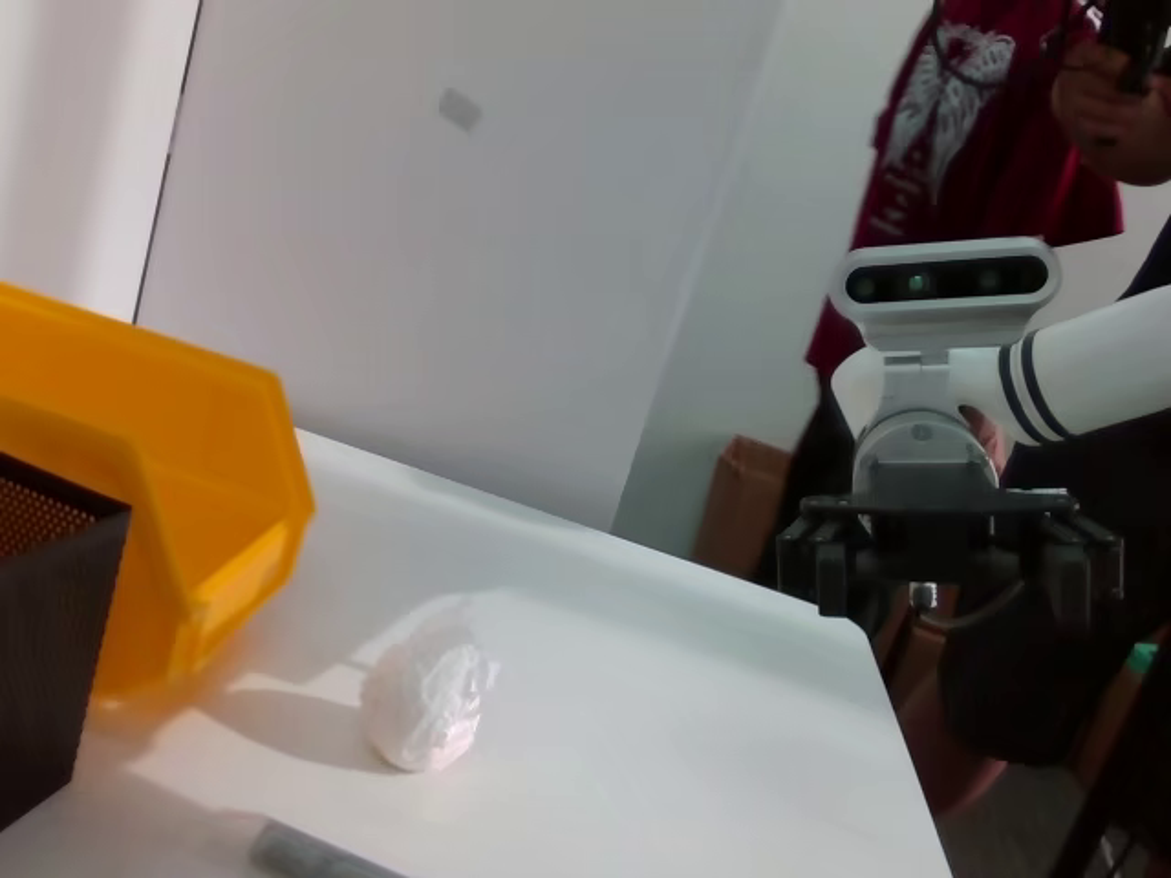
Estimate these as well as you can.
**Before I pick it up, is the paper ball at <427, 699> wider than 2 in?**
yes

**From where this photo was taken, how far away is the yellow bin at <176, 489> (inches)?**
21.1 in

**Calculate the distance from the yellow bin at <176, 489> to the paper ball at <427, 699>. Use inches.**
6.5 in

